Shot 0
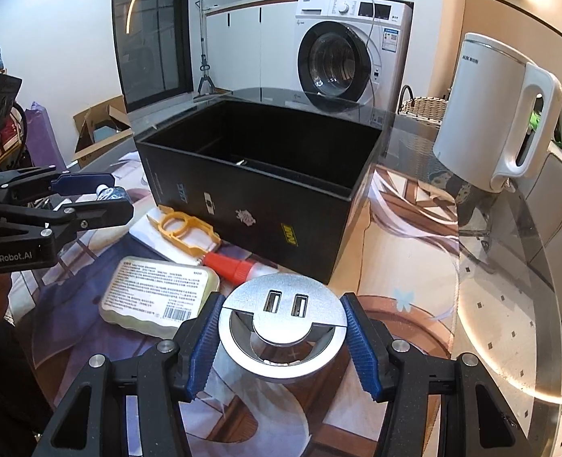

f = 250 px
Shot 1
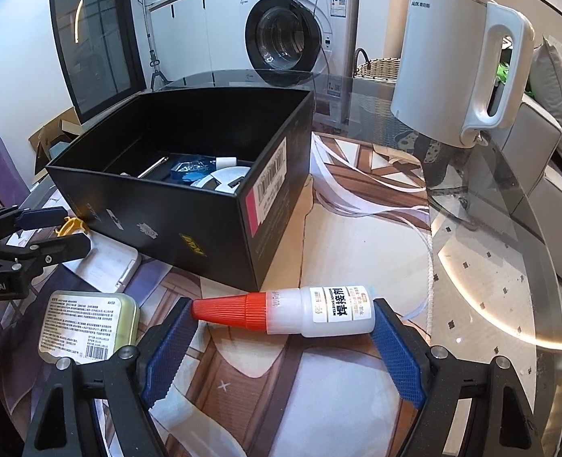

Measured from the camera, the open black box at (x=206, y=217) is 4.0 in away.
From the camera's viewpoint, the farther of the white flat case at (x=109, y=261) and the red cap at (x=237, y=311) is the white flat case.
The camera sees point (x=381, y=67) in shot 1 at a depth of 31.5 in.
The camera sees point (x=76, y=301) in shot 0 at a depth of 5.6 in.
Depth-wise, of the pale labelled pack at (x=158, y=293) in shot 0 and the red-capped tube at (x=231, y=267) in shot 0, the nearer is the pale labelled pack.
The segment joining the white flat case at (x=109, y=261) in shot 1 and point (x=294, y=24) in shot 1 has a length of 52.3 in.
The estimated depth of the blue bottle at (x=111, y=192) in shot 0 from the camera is 5.3 in.
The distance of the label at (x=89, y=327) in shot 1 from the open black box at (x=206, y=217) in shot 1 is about 4.1 in.
